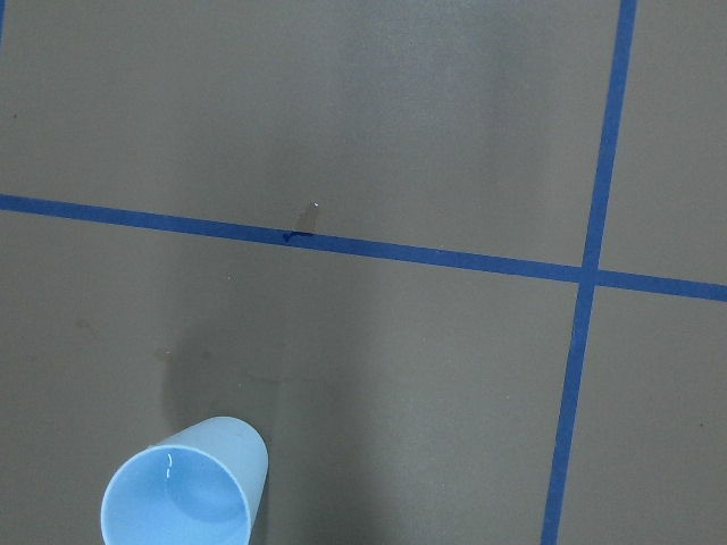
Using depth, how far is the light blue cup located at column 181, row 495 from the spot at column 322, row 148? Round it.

around 23 cm

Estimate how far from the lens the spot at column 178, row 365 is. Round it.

around 34 cm

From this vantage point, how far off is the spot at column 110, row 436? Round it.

around 34 cm

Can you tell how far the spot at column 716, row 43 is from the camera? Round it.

around 31 cm

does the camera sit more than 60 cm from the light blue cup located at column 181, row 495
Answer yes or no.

no

